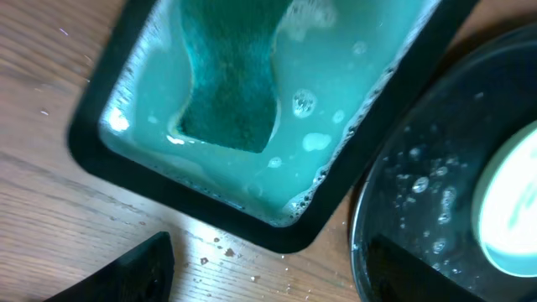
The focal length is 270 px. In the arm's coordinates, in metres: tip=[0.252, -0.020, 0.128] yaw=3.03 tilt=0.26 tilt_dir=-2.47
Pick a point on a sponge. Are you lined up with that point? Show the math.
Sponge: at (231, 75)
Going straight down, the gripper lands at: (238, 149)
Offset right in the picture ≈ -0.005 m
Offset up in the picture ≈ 0.058 m
Picture right, in the arm's axes = (cos(yaw), sin(yaw)) = (cos(3.03), sin(3.03)) = (-0.994, 0.111)
Picture up, in the arm's axes = (-sin(yaw), cos(yaw)) = (-0.111, -0.994)
Move = offset right * picture right + offset up * picture up = -0.005 * (-0.994, 0.111) + 0.058 * (-0.111, -0.994) = (-0.001, -0.058) m
New position = tip + move = (0.252, -0.020) + (-0.001, -0.058) = (0.251, -0.078) m
Length of the move = sqrt((-0.001)^2 + (-0.058)^2) = 0.058 m
Lined up (within 0.02 m)? 0.058 >= 0.02, so no
